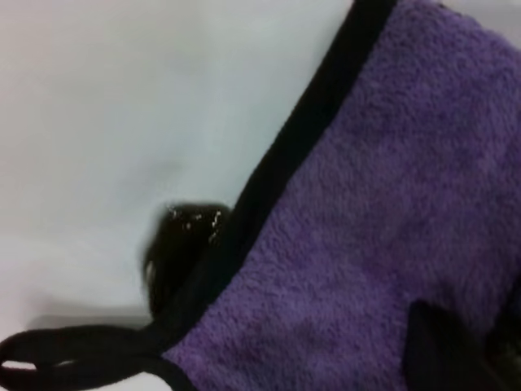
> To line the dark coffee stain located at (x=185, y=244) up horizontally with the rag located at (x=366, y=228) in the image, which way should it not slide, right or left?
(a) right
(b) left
b
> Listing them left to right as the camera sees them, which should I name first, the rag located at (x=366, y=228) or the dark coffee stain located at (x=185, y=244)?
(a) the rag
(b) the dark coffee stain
b
